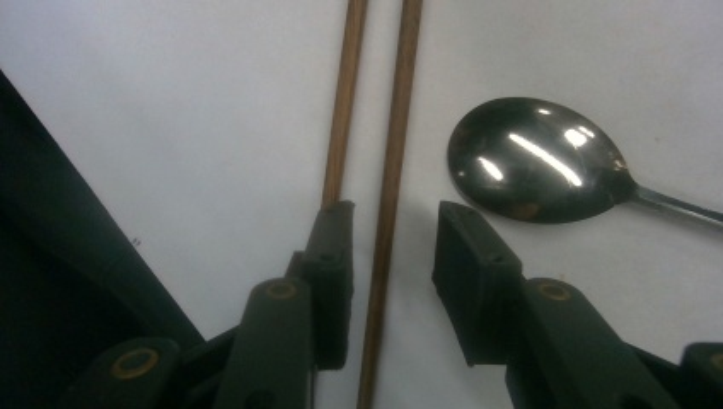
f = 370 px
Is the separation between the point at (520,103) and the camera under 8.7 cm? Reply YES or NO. NO.
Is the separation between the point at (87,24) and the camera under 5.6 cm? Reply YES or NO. NO.
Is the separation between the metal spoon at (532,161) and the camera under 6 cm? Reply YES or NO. NO.
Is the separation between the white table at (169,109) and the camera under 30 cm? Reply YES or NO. YES.
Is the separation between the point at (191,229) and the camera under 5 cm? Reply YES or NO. NO.
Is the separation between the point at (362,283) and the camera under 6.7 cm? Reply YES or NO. NO.
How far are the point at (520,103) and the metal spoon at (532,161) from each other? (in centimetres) 1.9 cm.
